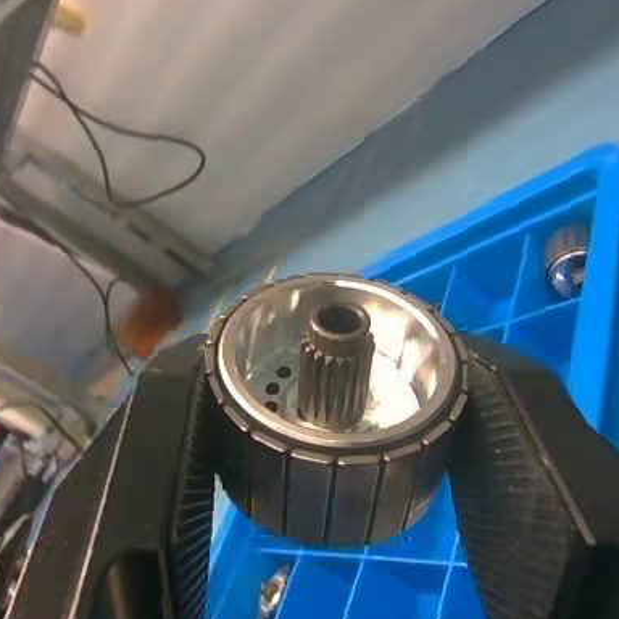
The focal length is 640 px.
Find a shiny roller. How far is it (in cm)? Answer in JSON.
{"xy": [336, 418], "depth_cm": 8.1}
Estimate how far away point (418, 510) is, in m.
0.085
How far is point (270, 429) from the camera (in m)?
0.075
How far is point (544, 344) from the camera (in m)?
0.289
